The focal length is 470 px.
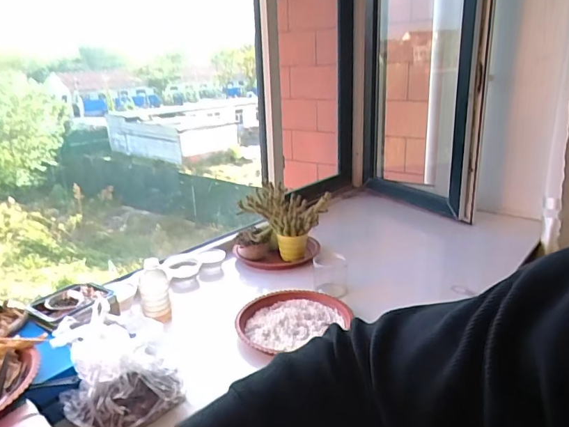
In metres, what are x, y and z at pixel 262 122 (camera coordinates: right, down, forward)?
(-0.088, -0.367, 1.909)

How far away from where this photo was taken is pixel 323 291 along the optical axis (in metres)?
1.153

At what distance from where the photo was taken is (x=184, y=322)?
118.5 centimetres

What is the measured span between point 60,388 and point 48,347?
72 millimetres

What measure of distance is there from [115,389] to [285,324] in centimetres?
39.2

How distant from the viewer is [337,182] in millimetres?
2020

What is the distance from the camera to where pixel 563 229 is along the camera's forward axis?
1330mm

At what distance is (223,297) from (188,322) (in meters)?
0.106

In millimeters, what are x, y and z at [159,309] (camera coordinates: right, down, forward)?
(-279, 214, 1045)

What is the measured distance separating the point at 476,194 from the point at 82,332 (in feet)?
4.085

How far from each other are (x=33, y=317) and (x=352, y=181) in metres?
1.408

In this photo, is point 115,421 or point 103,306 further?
point 103,306

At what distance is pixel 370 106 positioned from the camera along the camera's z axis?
79.37 inches

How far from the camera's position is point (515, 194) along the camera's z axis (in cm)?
157.7

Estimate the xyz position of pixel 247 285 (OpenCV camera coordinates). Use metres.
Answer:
(-0.097, 0.191, 1.238)

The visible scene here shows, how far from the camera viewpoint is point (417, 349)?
0.316m

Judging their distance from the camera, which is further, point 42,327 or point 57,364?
point 42,327

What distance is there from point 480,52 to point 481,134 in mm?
259

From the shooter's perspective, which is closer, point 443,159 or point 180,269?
point 180,269

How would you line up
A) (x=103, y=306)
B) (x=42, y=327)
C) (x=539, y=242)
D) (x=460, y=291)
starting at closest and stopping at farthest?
(x=103, y=306) < (x=42, y=327) < (x=460, y=291) < (x=539, y=242)

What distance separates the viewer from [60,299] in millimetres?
967

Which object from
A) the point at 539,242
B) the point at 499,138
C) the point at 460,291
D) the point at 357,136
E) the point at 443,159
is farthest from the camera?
the point at 443,159

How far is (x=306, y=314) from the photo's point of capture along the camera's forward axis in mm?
1037
